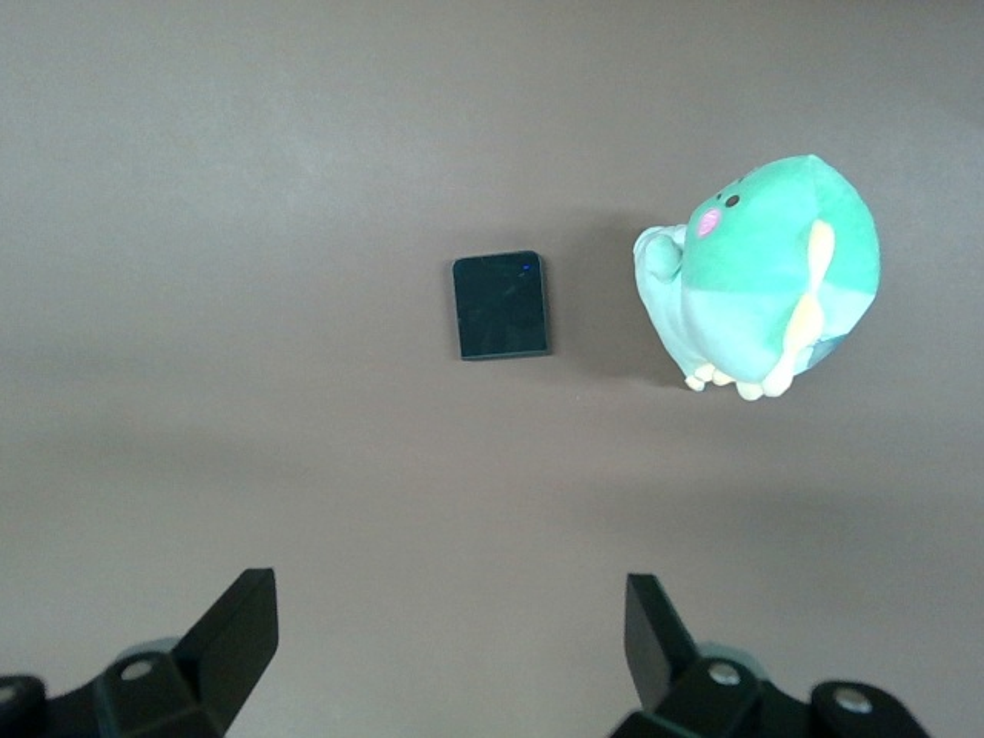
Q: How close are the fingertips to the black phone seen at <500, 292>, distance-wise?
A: Looks like 34.3 cm.
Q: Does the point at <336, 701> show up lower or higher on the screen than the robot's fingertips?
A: The point at <336, 701> is lower in the photo.
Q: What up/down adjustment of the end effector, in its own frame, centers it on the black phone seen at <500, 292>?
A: Go 8.6 cm up.
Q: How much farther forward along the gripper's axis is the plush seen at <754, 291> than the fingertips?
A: Still 16.2 cm.
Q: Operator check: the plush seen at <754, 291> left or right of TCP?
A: Going by the photo, right.
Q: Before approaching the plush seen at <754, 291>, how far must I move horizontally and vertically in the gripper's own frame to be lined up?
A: It's 15.0 cm right and 8.4 cm up.
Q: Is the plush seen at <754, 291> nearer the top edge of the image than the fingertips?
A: Yes.
